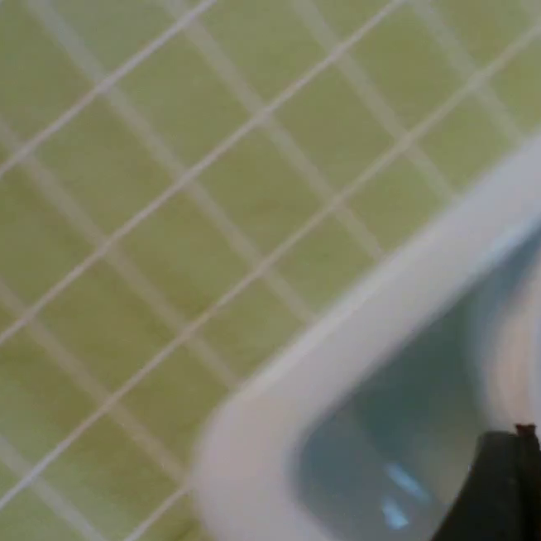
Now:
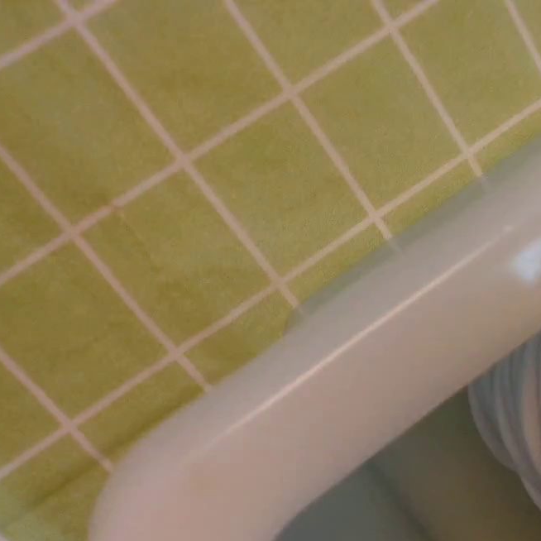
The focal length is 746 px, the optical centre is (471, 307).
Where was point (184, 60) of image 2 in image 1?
[255, 200]
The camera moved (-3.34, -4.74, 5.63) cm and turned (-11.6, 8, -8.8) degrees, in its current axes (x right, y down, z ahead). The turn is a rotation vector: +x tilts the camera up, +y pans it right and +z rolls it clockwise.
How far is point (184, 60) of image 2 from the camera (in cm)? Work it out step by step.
In image 1: (255, 200)
Lens distortion: small
Without the rotation = (255, 200) rotated by (11.6, -8, 8.8) degrees = (154, -16)
Shift in y = -16 - 60 = -76 px
Pixels from centre = -16 - 307 = -323 px
Depth = (focal length * move down - pixels from centre * move ahead) / shift = (746 * (-4.74) - (-323) * 5.63) / (-76) = (-3536.04 - (-1818.49)) / (-76) = -1717.55 / (-76) = 22.6 cm
